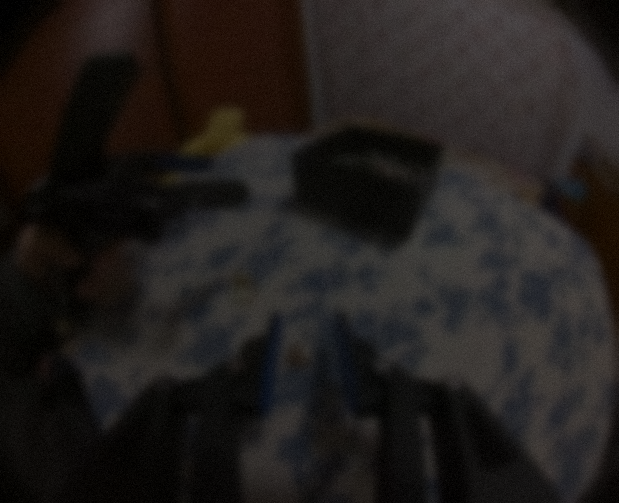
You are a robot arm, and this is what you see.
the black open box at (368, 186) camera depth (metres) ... 0.185
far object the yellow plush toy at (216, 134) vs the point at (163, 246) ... yellow plush toy at (216, 134)
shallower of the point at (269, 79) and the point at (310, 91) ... point at (269, 79)
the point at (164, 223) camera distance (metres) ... 0.097
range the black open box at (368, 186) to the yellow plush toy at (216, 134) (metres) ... 0.589
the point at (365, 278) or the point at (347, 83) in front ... point at (365, 278)
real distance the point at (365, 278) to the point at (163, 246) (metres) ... 0.212
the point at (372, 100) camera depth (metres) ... 1.689
